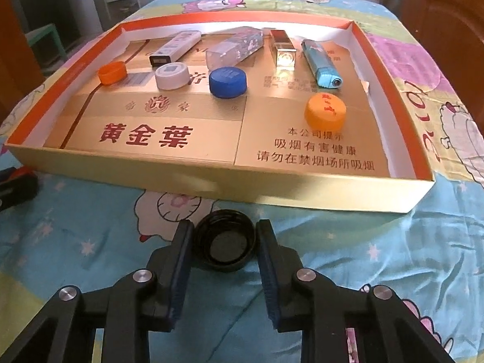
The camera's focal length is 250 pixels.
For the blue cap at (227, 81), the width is 29 millimeters.
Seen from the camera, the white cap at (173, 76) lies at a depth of 195 millimeters.
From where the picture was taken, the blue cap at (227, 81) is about 183 millimeters away.
